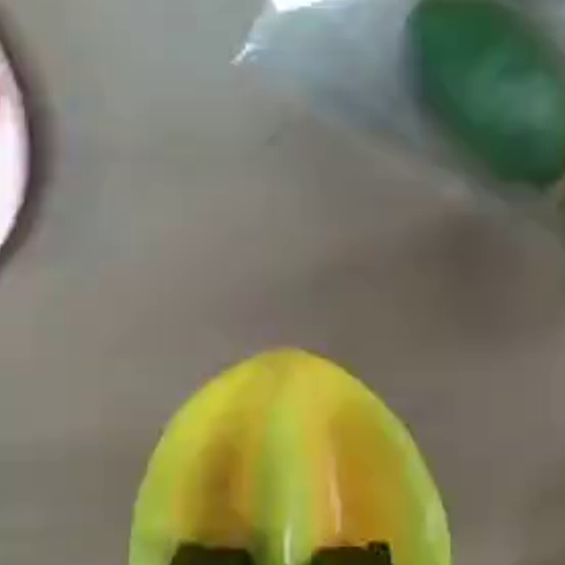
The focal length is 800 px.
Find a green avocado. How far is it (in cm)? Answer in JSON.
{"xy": [494, 80], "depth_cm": 32.6}
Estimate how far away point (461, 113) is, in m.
0.336
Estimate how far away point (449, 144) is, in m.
0.419
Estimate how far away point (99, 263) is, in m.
0.441
